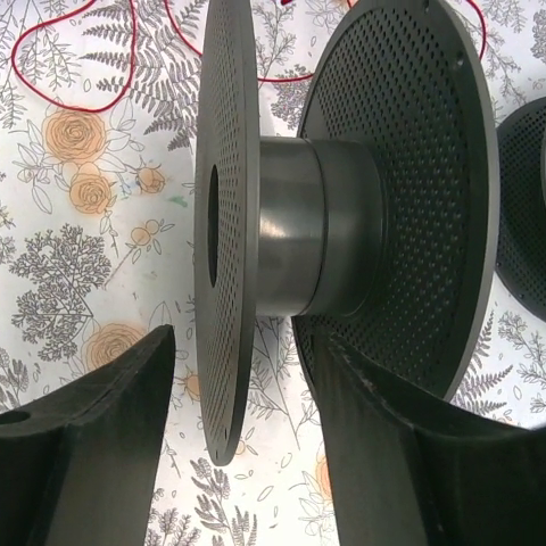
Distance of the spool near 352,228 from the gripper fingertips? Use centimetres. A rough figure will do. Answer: around 6 centimeters
